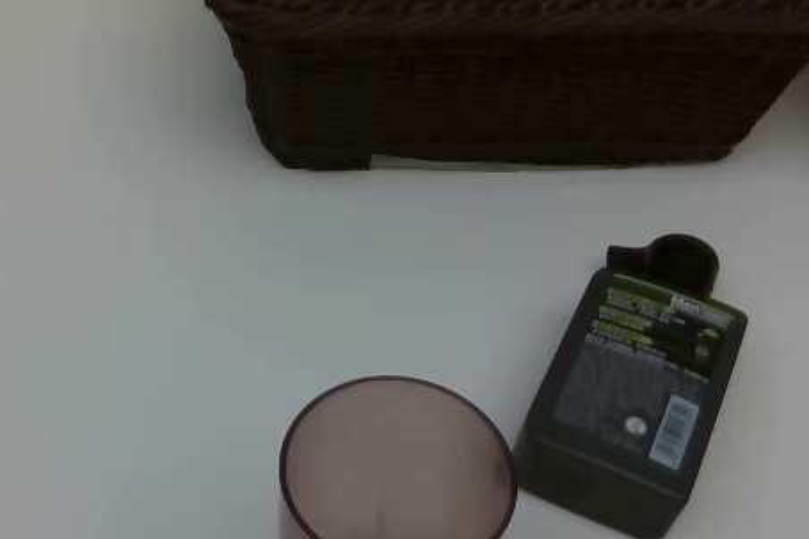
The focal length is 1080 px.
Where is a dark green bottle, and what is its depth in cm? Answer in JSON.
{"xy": [632, 399], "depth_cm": 39.6}
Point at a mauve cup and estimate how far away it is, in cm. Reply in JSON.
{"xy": [397, 523], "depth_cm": 36.5}
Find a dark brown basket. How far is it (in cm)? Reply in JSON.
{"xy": [507, 98], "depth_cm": 46.7}
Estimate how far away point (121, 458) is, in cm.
41.4
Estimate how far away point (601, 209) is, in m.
0.502
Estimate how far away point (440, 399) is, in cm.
31.9
